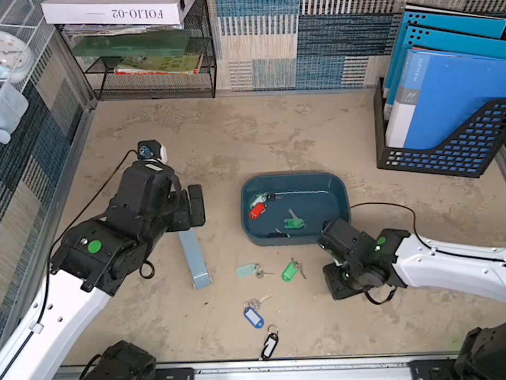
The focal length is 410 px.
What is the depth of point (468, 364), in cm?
64.9
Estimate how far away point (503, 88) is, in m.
0.897
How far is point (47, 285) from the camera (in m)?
0.450
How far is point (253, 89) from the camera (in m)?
1.267
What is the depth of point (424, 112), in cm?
93.6
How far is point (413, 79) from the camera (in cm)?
90.3
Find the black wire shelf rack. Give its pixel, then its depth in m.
(118, 61), 1.020 m
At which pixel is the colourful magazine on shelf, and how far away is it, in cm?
(163, 63), 102.2 cm
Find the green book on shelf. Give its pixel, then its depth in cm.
(169, 42), 104.6 cm
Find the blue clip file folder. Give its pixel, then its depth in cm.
(441, 92), 89.1 cm
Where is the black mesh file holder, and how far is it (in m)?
(466, 152), 0.974 m
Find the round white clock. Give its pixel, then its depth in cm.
(0, 54), 76.3 cm
